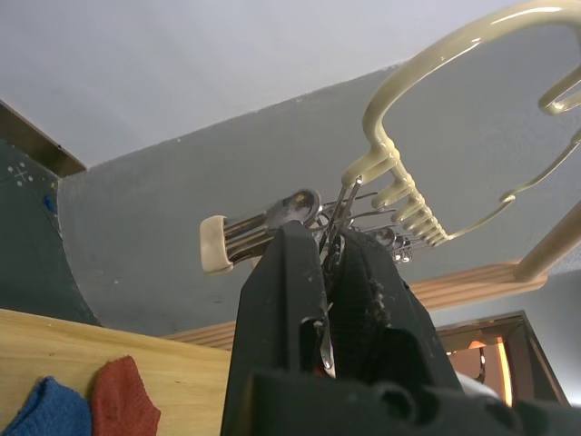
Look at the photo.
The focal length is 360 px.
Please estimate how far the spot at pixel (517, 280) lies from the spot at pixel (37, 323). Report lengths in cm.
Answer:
53.3 cm.
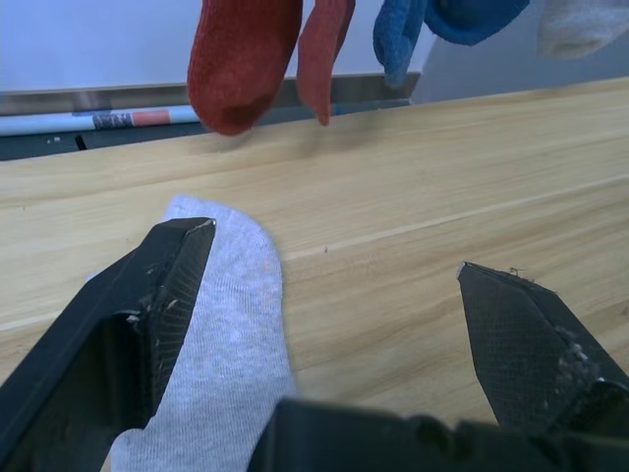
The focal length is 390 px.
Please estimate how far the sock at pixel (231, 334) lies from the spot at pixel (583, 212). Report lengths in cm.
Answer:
24.6 cm.
